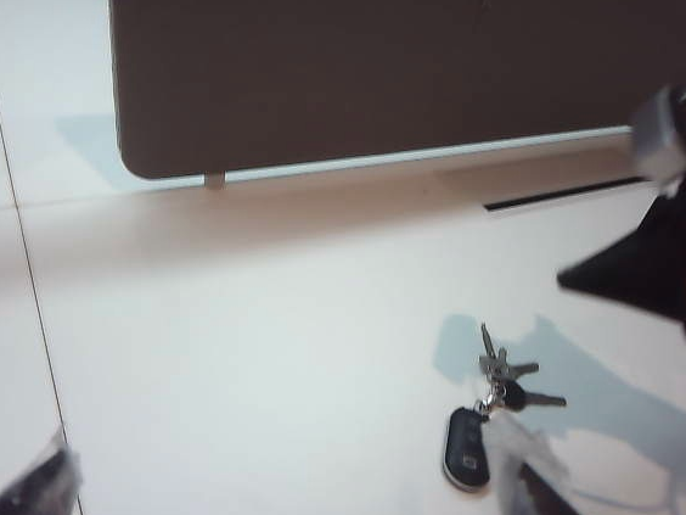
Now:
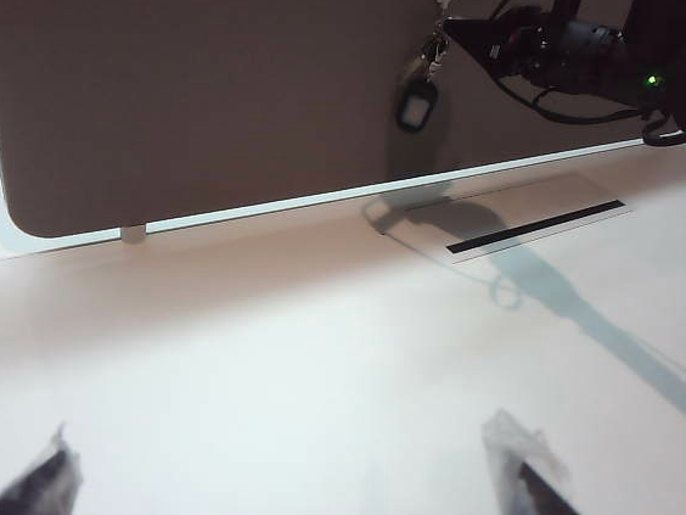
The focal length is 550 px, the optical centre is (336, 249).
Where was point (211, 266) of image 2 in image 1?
[278, 210]
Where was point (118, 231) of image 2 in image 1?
[202, 179]
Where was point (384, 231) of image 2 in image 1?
[428, 190]
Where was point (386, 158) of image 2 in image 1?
[432, 126]
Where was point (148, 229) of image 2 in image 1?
[227, 178]
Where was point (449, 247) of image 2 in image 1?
[486, 206]
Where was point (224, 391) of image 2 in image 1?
[290, 303]
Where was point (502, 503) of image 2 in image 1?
on the gripper
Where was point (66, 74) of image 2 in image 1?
[175, 43]
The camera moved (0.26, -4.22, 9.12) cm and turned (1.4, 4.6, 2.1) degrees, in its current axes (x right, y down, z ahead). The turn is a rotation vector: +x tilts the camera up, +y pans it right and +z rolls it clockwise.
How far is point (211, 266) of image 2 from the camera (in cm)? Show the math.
In image 1: (278, 210)
Lens distortion: small
With the camera's turn undone = (278, 210) rotated by (-1.4, -4.6, -2.1) degrees = (232, 226)
Shift in y = 226 - 266 = -40 px
Pixels from centre = 226 - 249 = -23 px
Depth = (focal length * move down - pixels from centre * move ahead) / shift = (550 * (-4.22) - (-23) * 9.12) / (-40) = (-2321 - (-209.76)) / (-40) = -2111.24 / (-40) = 52.8 cm
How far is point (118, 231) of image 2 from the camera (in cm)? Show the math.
In image 1: (202, 179)
Lens distortion: small
With the camera's turn undone = (202, 179) rotated by (-1.4, -4.6, -2.1) degrees = (152, 197)
Shift in x = 152 - 118 = 34 px
Pixels from centre = 152 - 336 = -184 px
Depth = (focal length * move right - pixels from centre * move ahead) / shift = (550 * 0.26 - (-184) * 9.12) / 34 = (143 - (-1678.08)) / 34 = 1821.08 / 34 = 53.6 cm
